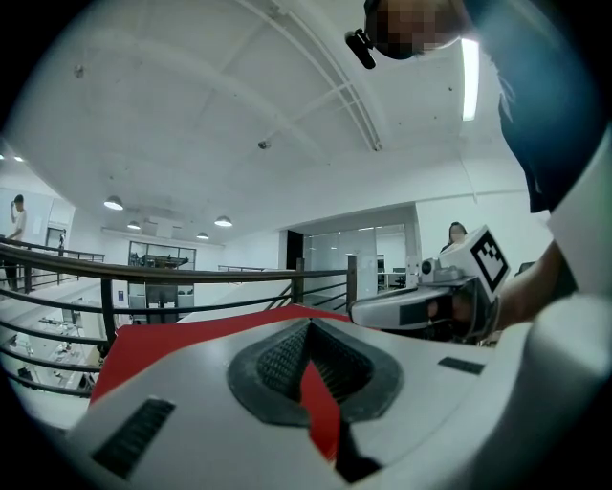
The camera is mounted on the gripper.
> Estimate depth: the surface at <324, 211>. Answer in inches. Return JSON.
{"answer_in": 125.8}
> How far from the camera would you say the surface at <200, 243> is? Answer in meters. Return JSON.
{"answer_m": 5.907}
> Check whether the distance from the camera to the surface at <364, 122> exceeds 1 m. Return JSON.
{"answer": true}
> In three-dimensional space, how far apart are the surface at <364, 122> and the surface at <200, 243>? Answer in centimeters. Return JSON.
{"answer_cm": 760.4}
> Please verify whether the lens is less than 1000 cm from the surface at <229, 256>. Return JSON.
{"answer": true}
